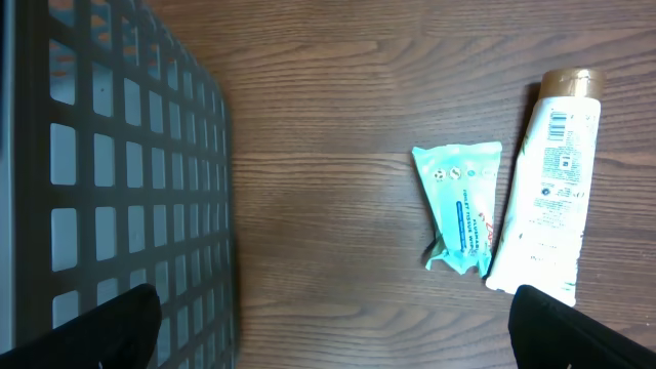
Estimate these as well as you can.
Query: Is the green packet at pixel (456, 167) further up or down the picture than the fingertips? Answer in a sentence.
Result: In the picture, the green packet at pixel (456, 167) appears further up.
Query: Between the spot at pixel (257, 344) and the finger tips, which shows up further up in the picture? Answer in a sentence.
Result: In the picture, the finger tips appear further up.
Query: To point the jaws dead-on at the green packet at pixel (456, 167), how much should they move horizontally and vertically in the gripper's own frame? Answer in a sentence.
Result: It's 12.1 cm to the right and 5.1 cm down in the gripper's frame.
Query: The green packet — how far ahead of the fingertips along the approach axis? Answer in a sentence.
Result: That'd be 22.0 cm.
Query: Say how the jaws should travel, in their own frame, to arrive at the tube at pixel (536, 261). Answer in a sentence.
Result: The hand-frame displacement from the fingertips to the tube at pixel (536, 261) is 19.2 cm to the right, 12.6 cm down and 17.3 cm forward.
